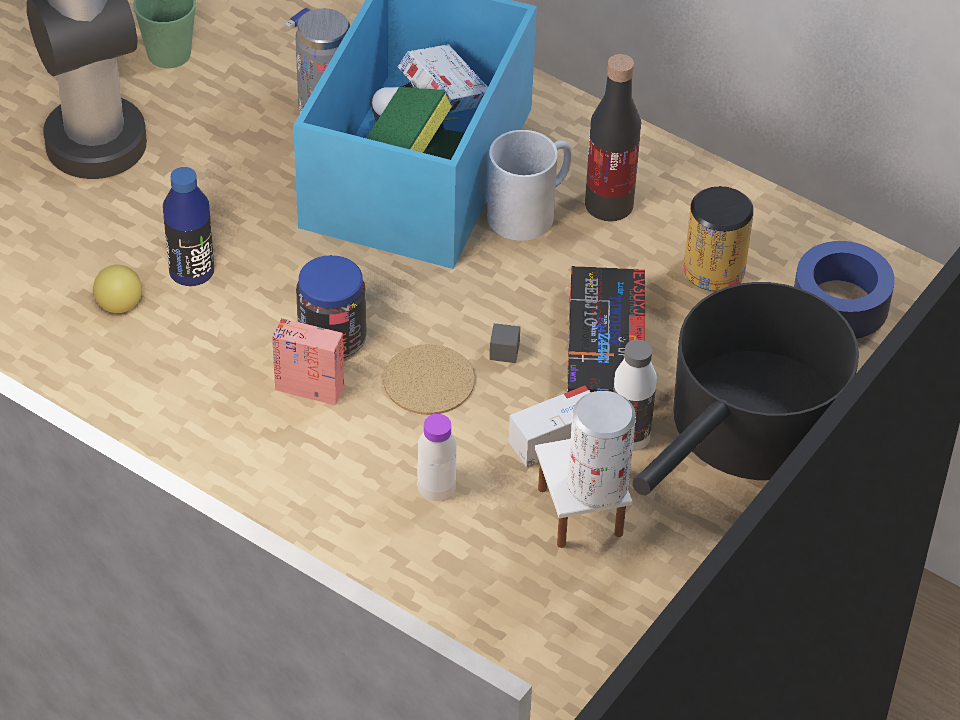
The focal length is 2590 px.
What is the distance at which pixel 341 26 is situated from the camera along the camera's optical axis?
3.172 metres

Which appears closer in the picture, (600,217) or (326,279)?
(326,279)

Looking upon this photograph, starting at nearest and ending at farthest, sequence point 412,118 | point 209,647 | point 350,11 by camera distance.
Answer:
point 209,647 < point 412,118 < point 350,11

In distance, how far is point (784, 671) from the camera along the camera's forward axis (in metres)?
3.104

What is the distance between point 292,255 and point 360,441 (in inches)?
11.94

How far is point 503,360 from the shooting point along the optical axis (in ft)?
9.843

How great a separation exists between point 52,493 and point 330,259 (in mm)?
523

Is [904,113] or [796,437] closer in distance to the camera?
[796,437]

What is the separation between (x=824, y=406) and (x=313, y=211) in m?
0.683

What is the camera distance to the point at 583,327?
2.991 m

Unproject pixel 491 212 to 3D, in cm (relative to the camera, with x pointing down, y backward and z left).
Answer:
(-17.8, -313.0, -1.4)

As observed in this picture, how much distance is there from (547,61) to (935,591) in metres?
1.009

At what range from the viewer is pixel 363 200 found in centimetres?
306.6

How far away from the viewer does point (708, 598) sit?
8.736 feet

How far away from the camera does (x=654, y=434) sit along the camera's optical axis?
2935 millimetres

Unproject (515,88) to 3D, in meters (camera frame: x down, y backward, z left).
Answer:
(-0.332, -3.170, -0.043)

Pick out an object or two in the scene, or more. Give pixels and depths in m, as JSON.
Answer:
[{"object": "box", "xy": [308, 361], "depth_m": 2.910}]

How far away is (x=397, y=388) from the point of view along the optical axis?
2967 mm
